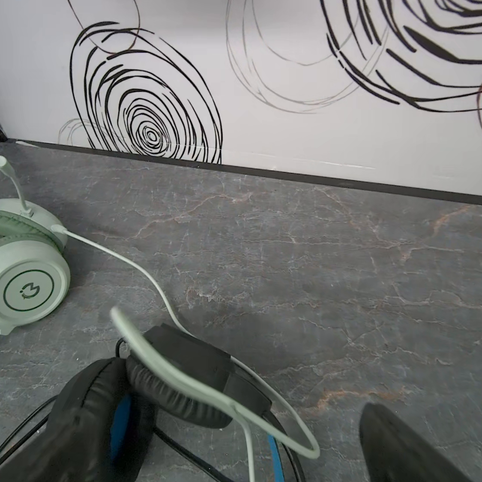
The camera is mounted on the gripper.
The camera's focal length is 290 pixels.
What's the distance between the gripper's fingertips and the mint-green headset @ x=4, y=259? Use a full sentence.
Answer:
The distance separating the mint-green headset @ x=4, y=259 from the fingertips is 325 mm.
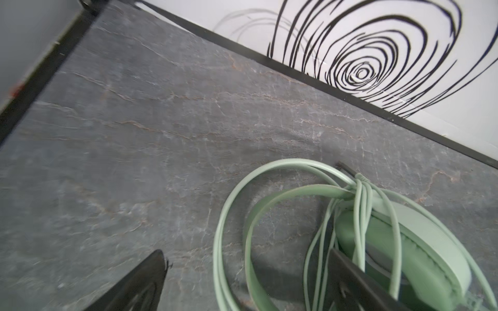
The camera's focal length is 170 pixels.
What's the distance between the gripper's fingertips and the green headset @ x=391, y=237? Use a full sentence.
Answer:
The distance separating the green headset @ x=391, y=237 from the fingertips is 131 mm.
